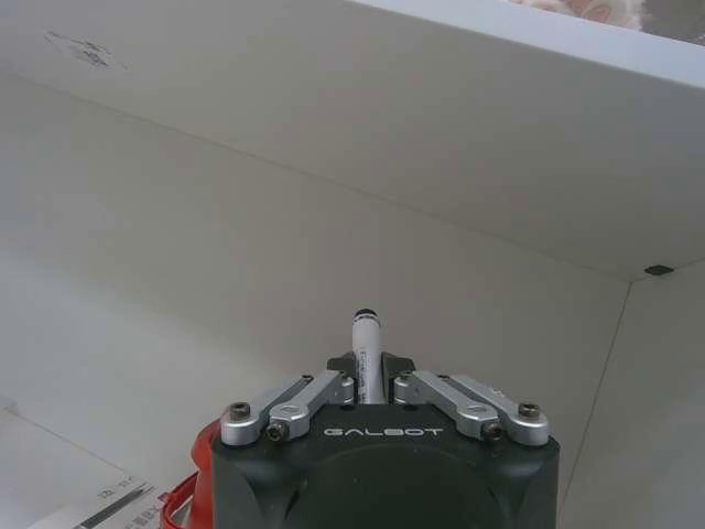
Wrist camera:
1. The spot at pixel (181,311) — depth? I need it in cm. Just the number.
42.3
2. The spot at pixel (240,347) — depth? I need it in cm. Just the number.
40.8
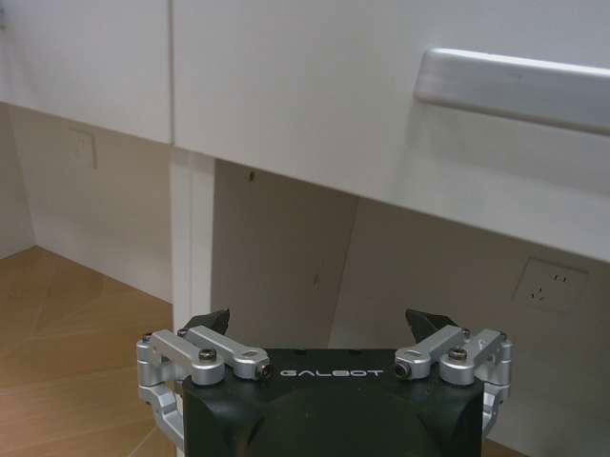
3. The spot at pixel (520,14) — depth? I need it in cm. Just the number.
13.7
4. The spot at pixel (328,72) — depth? I need it in cm. Just the number.
17.5
